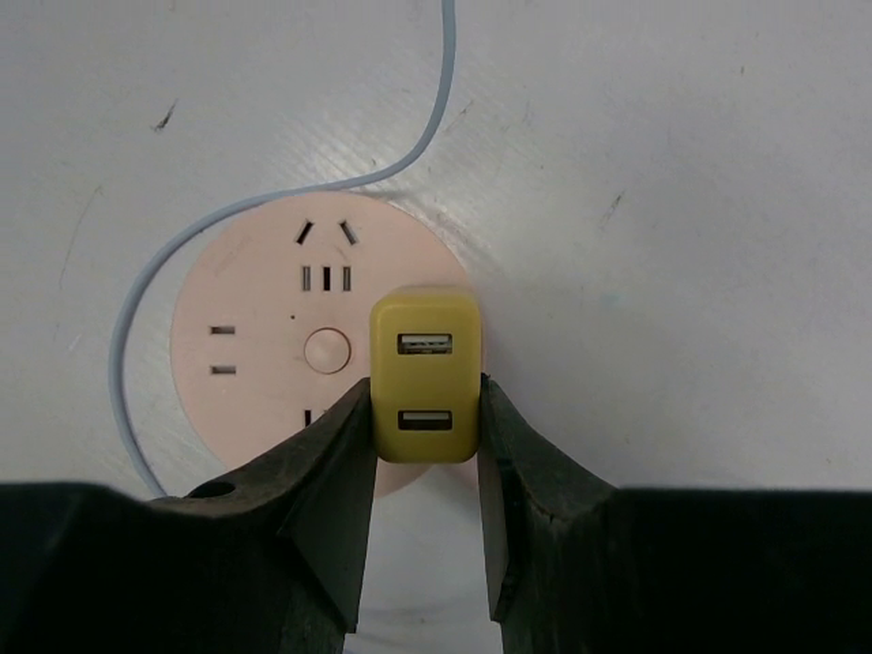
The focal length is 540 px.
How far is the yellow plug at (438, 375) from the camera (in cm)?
12.9
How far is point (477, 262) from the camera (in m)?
0.176
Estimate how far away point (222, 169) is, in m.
0.173
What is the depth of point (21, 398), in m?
0.178
